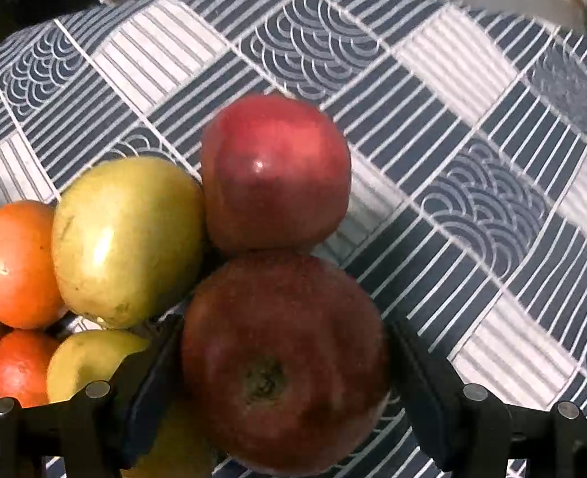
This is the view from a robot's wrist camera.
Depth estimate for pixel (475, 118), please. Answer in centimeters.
19.3
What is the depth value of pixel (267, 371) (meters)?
0.086
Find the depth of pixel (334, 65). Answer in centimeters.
19.8
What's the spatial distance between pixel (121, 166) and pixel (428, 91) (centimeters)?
18.2
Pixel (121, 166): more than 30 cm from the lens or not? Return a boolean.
False
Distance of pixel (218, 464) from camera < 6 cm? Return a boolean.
False
